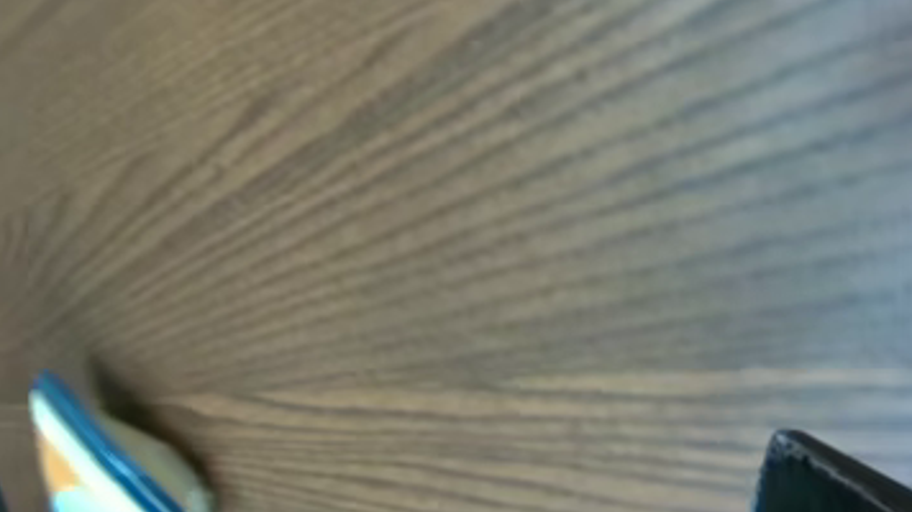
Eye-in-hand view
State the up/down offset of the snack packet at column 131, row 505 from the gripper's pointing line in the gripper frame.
Down 24.6 centimeters.
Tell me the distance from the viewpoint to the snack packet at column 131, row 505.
40.5 centimeters.
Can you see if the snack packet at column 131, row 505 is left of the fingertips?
Yes.
